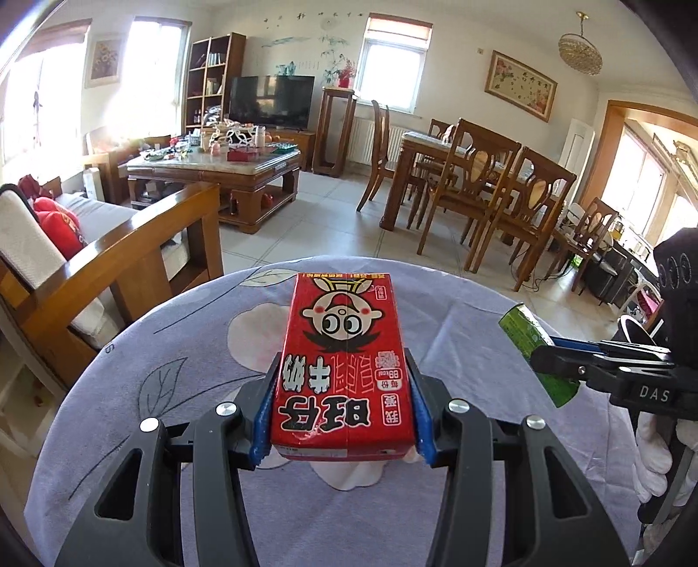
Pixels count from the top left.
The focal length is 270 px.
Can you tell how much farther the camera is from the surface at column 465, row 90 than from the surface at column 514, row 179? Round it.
roughly 1.0 m
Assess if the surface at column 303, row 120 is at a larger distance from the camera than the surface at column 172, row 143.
yes
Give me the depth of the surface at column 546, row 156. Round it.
roughly 2.4 m
